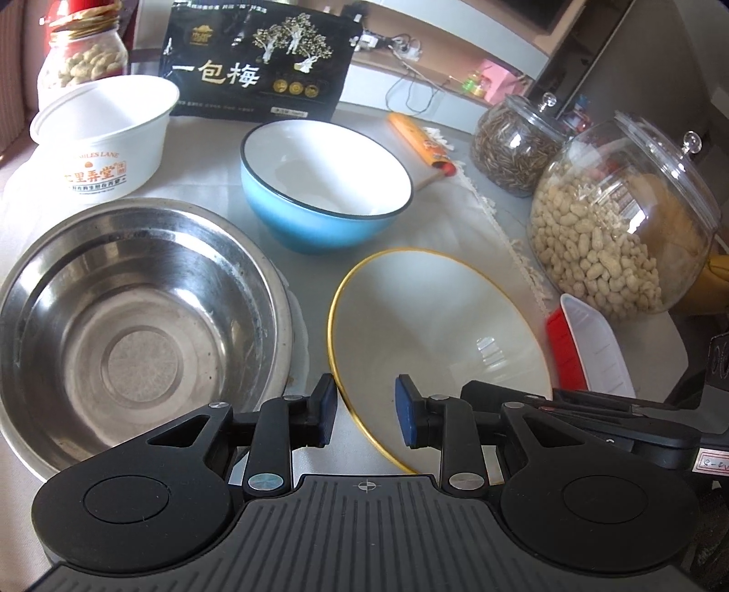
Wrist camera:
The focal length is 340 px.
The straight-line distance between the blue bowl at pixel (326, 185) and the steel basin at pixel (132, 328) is 0.217 m.
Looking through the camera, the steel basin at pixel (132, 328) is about 0.179 m away.
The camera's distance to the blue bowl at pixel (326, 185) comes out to 0.315 m.
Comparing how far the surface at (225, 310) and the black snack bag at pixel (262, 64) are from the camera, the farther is the black snack bag at pixel (262, 64).
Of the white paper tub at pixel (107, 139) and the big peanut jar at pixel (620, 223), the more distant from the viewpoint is the big peanut jar.
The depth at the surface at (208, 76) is 0.313 m.
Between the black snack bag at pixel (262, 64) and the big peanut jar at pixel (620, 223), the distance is 0.466 m.
